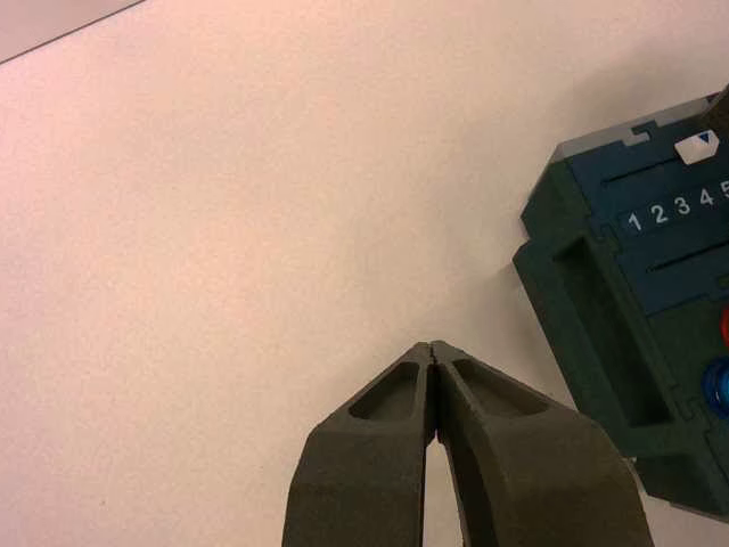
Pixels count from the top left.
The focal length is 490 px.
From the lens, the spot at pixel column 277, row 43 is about sixteen inches away.
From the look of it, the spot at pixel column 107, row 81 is sixteen inches from the camera.
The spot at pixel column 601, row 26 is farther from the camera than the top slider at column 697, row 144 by five inches.
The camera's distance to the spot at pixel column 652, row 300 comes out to ten inches.
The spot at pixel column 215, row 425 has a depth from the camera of thirteen inches.
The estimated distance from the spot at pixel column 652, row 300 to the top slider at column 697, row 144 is four inches.
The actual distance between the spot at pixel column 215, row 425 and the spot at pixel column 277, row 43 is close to twelve inches.
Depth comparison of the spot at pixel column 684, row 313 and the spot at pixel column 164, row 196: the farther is the spot at pixel column 164, row 196.
